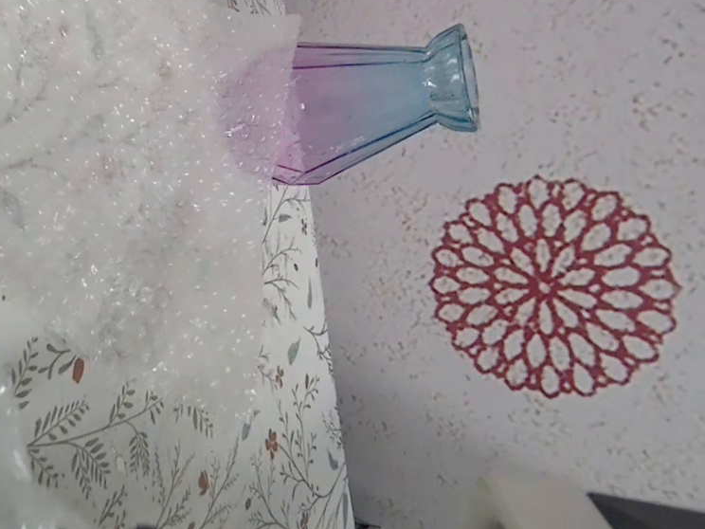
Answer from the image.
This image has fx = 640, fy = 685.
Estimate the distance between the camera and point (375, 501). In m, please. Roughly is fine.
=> 0.68 m
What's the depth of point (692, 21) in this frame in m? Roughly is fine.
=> 0.57 m
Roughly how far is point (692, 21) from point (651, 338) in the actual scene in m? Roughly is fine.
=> 0.23 m
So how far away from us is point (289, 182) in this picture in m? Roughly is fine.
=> 0.48 m
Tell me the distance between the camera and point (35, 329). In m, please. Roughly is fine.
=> 0.23 m
